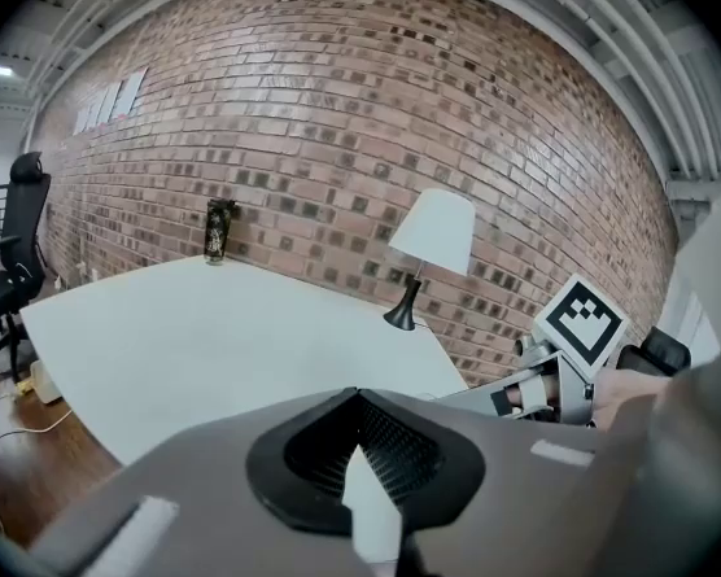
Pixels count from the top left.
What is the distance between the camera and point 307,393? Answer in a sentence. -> Point 307,393 is at a depth of 232 mm.
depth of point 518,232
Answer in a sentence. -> In this image, the depth of point 518,232 is roughly 599 mm.
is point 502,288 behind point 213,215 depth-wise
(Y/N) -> Y
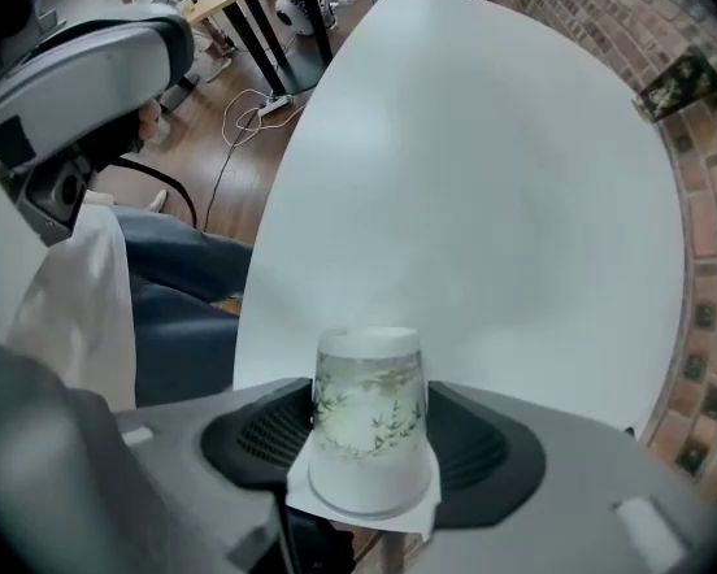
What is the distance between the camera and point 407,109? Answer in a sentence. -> Point 407,109 is at a depth of 128 mm.
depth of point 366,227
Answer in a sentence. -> In this image, the depth of point 366,227 is roughly 135 mm.
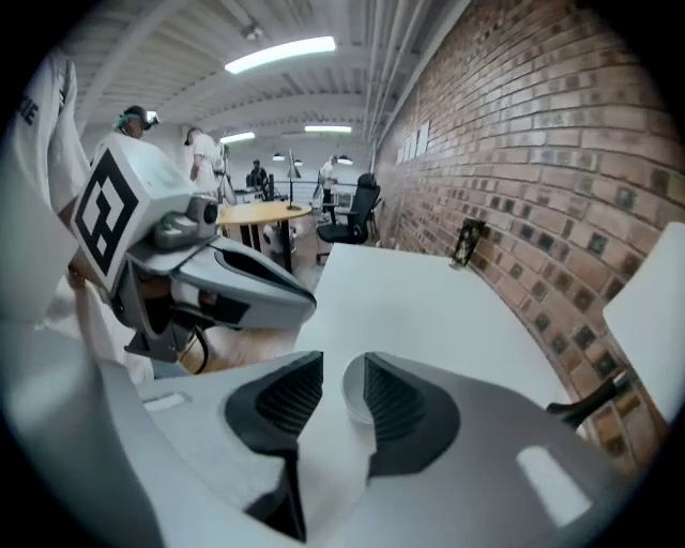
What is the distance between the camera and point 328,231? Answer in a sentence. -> Point 328,231 is at a depth of 1936 mm.
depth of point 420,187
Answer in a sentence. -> In this image, the depth of point 420,187 is roughly 1260 mm.
